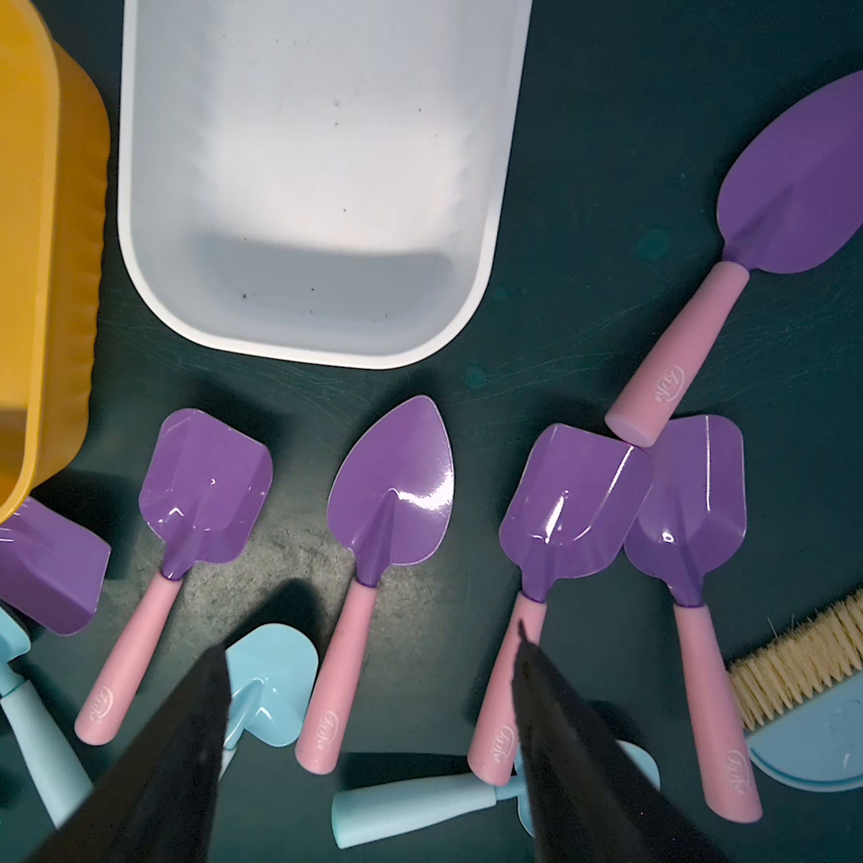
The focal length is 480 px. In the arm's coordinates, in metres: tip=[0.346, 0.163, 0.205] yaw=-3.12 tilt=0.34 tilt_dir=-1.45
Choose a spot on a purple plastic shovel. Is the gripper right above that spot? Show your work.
Purple plastic shovel: pixel (805, 184)
Spot straight below the gripper: (376, 461)
Gap right in the image ≈ 0.222 m
Gap up in the image ≈ 0.141 m
Image right, in the arm's axes = (cos(yaw), sin(yaw)) = (cos(-3.12), sin(-3.12)) = (-1.000, -0.022)
Image up, in the arm's axes = (-sin(yaw), cos(yaw)) = (0.022, -1.000)
Move = gap right × image right + gap up × image up = 0.222 × (-1.000, -0.022) + 0.141 × (0.022, -1.000) = (-0.219, -0.146) m
Goal = tip + move = (0.346, 0.163) + (-0.219, -0.146) = (0.127, 0.017) m
Length of the move = √((-0.219)² + (-0.146)²) = 0.263 m
Lined up (within 0.02 m)? 0.263 ≥ 0.02, so no
